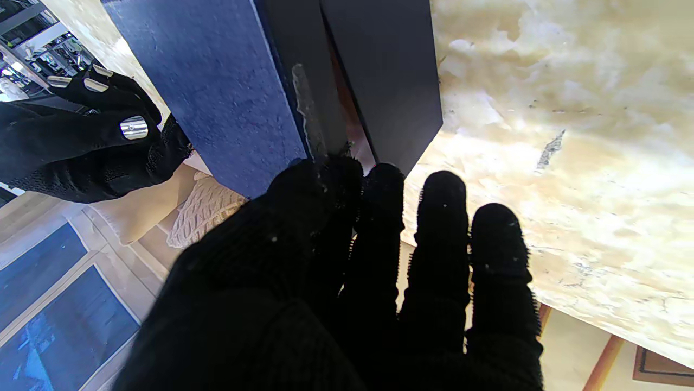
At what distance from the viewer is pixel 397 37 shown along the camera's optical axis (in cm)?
14.4

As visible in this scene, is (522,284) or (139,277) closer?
(522,284)

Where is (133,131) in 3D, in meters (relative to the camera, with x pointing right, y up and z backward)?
(-0.142, 0.046, -0.197)

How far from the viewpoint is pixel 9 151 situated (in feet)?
0.574

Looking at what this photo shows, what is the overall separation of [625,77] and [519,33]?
0.051m

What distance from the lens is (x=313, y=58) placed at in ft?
0.362

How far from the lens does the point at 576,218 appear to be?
21.3 centimetres

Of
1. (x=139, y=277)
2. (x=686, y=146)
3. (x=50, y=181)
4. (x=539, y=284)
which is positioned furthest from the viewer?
(x=139, y=277)

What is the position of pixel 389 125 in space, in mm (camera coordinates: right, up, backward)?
(24, 40, -159)

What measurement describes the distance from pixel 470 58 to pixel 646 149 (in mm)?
102

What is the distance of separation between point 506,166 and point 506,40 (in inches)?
3.64

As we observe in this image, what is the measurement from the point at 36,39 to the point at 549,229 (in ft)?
12.402

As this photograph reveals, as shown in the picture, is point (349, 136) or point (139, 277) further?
point (139, 277)

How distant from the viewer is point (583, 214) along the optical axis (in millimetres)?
207

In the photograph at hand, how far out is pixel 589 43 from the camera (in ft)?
0.432

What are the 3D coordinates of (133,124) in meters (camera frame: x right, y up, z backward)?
(-0.141, 0.051, -0.197)

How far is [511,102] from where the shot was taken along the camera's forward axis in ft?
0.576

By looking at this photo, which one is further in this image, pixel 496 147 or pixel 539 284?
pixel 539 284

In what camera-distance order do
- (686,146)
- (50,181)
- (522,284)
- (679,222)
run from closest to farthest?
(522,284)
(686,146)
(679,222)
(50,181)

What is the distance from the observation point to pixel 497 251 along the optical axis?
0.110 m

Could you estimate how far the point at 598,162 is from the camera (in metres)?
0.172

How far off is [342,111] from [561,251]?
23.3 centimetres

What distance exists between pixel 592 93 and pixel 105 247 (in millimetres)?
772
